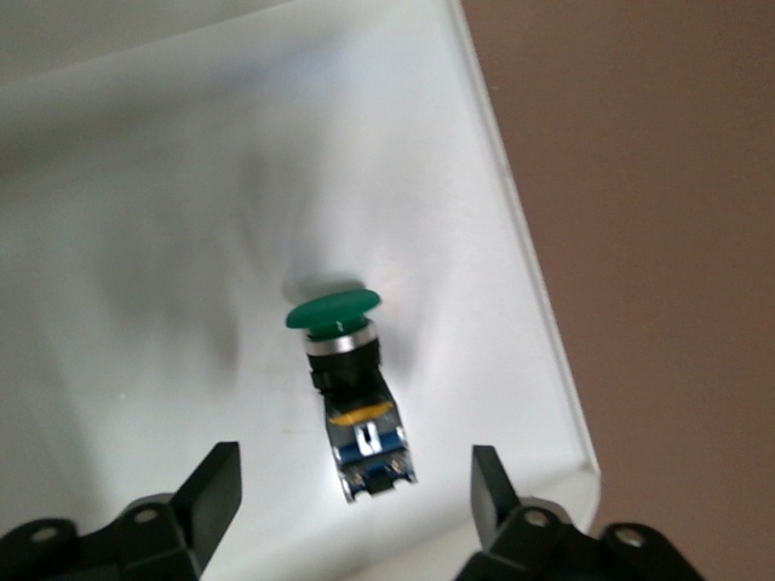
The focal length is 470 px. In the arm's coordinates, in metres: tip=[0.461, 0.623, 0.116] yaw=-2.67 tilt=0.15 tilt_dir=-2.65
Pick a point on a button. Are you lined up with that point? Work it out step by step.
Button: at (349, 397)
Where the gripper would land: (351, 419)
Gap right in the picture ~ 0.000 m
Gap up in the picture ~ 0.008 m
Picture right, in the arm's axes = (cos(yaw), sin(yaw)) = (cos(-2.67), sin(-2.67)) = (-0.891, -0.454)
Picture up, in the arm's axes = (-sin(yaw), cos(yaw)) = (0.454, -0.891)
Move = gap right * picture right + gap up * picture up = 0.000 * (-0.891, -0.454) + 0.008 * (0.454, -0.891) = (0.004, -0.007) m
Goal = tip + move = (0.461, 0.623) + (0.004, -0.007) = (0.465, 0.616) m
Distance to move = sqrt(0.004**2 + (-0.007)**2) = 0.008 m
Lined up (within 0.02 m)? 0.008 < 0.02, so yes
